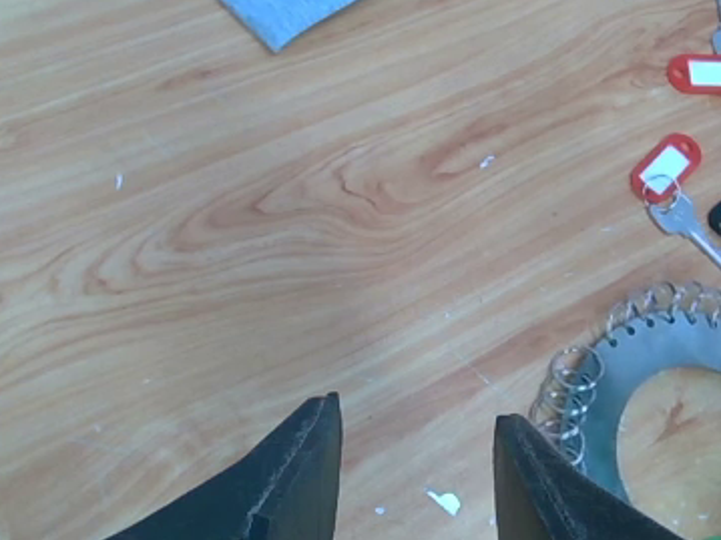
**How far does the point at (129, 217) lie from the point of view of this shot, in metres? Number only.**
0.334

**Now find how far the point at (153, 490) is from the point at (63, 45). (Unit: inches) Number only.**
7.7

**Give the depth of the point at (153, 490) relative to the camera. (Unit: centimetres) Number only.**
30.0

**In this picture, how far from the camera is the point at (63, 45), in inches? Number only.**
14.0

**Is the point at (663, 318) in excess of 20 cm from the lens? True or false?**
True

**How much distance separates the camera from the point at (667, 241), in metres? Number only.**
0.378

